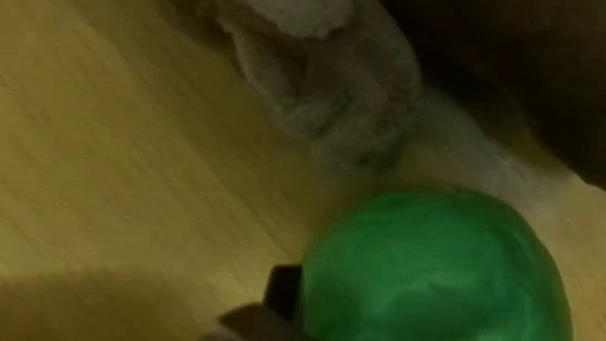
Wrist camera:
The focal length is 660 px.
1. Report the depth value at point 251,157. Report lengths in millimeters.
210 mm
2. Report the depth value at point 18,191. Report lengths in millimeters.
209 mm
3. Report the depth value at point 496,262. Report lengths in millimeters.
151 mm
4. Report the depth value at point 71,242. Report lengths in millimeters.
212 mm
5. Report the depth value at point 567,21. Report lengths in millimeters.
158 mm
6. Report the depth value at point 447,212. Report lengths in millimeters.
160 mm
